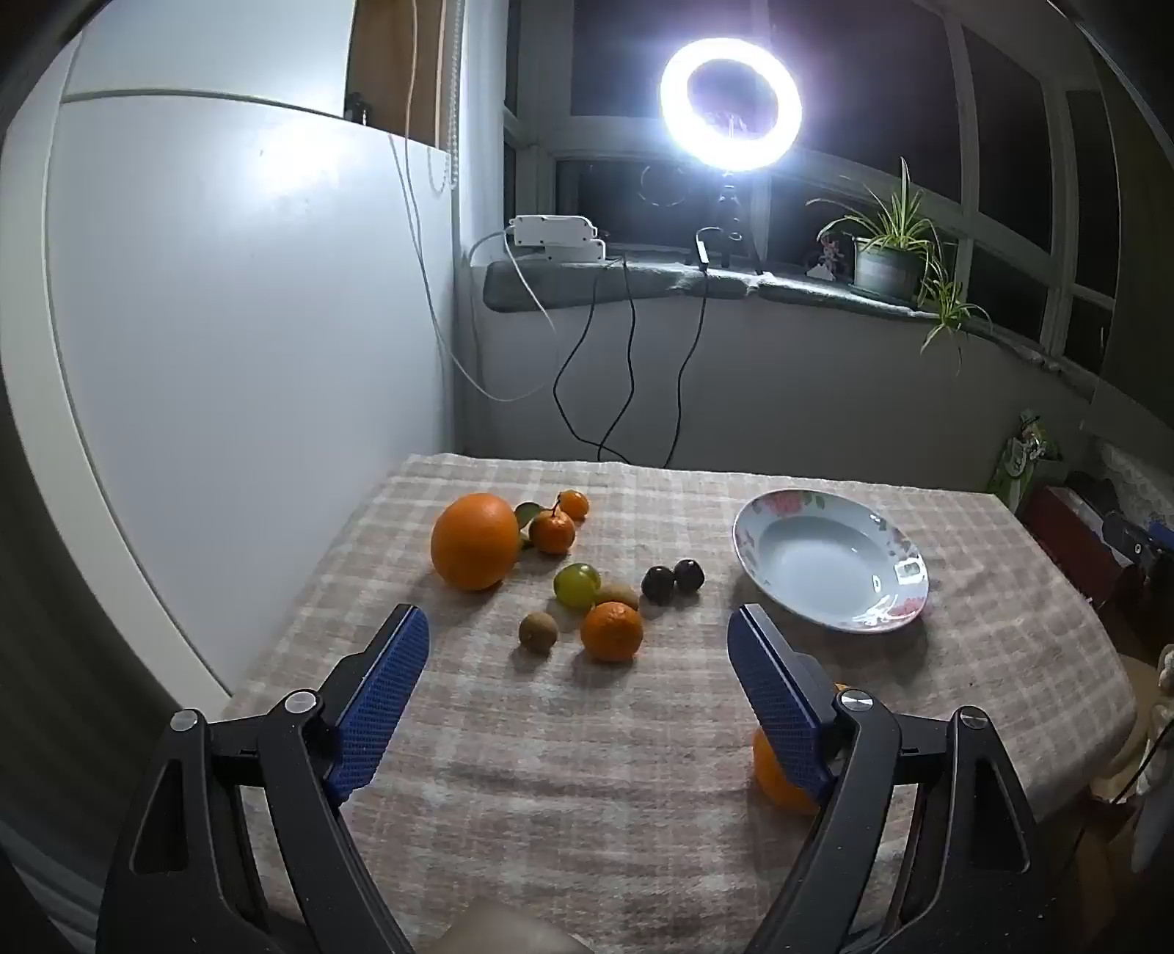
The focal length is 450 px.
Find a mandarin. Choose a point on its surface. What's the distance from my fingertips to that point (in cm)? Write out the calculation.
Where the fingertips would meet: pixel (578, 606), depth ≈ 13.1 cm
Mandarin: pixel (611, 632), depth ≈ 26.8 cm
Ahead = object depth − fingertip depth = 26.8 − 13.1 = 13.7 cm
Right of the fingertips ≈ 2.0 cm
Down from the fingertips ≈ 5.4 cm
Distance = √(ahead² + right² + down²) = √(13.7² + 2.0² + 5.4²) = 14.9 cm
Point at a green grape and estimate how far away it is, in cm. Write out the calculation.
Position in the image: (574, 585)
Opposite edges: (553, 587), (601, 587)
Size in the image = 601 − 553 = 48 px
True size ≈ 3.4 cm
Distance = focal length × true size / size in the image = 450 × 3.4 / 48 = 31.9 cm
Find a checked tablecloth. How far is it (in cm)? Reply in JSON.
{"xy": [588, 734], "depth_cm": 23.0}
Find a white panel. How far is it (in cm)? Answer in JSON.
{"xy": [221, 331], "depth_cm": 22.4}
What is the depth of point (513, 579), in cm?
34.5
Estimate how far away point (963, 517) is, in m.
0.41
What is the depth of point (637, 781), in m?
0.20
